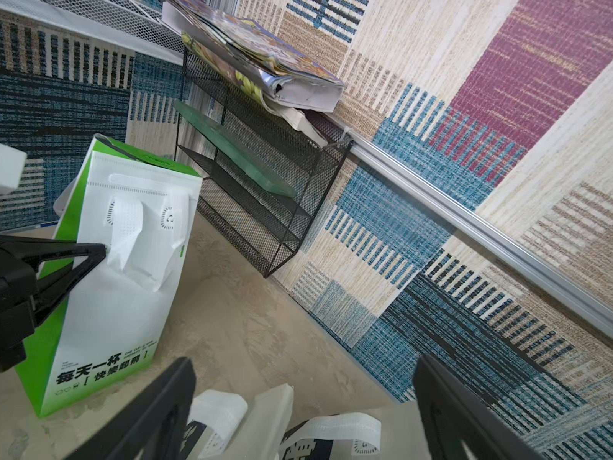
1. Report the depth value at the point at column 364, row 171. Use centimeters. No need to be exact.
52 centimeters
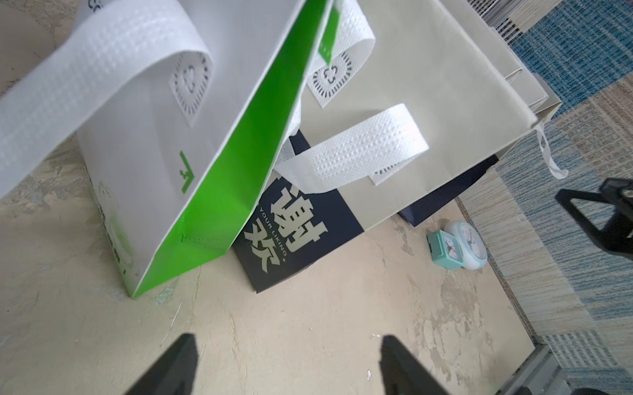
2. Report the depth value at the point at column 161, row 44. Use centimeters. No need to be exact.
7 centimeters
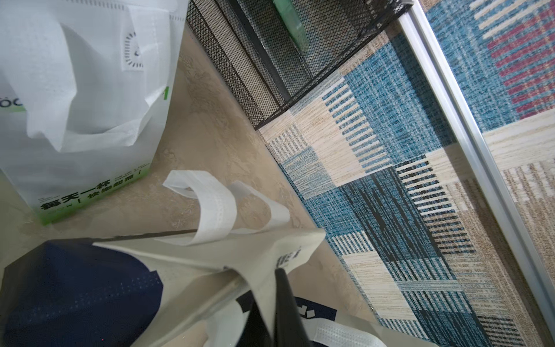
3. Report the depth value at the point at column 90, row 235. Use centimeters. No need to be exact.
25 centimeters
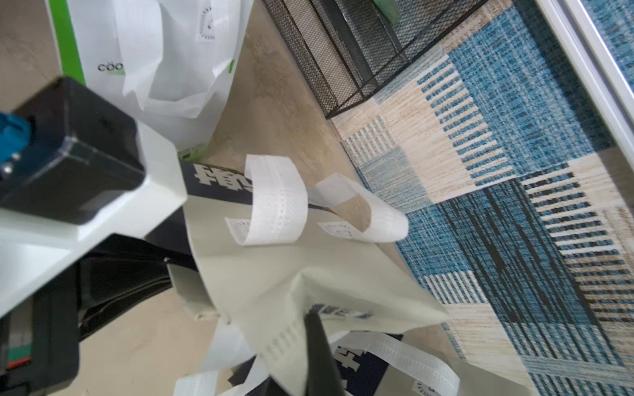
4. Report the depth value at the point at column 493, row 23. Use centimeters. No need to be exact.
38 centimeters
